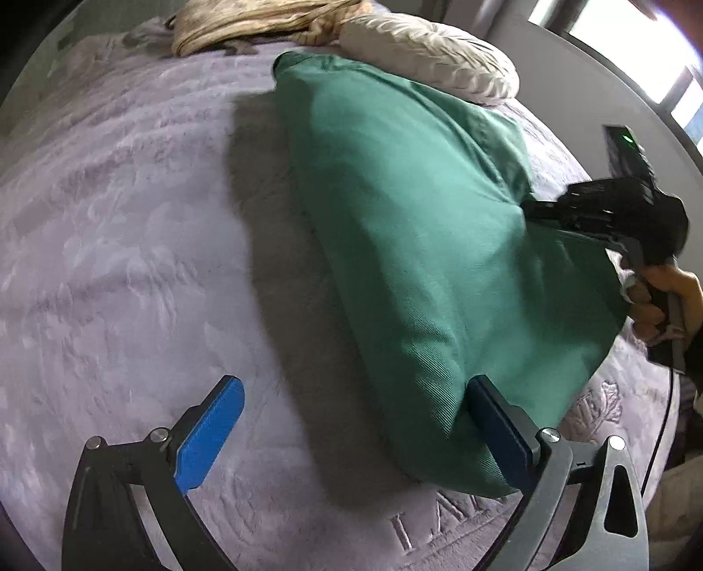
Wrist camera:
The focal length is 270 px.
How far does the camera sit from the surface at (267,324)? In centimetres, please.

13.5

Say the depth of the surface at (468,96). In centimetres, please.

31.8

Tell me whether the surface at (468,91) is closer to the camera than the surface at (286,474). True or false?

False.

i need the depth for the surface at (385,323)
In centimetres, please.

10.7

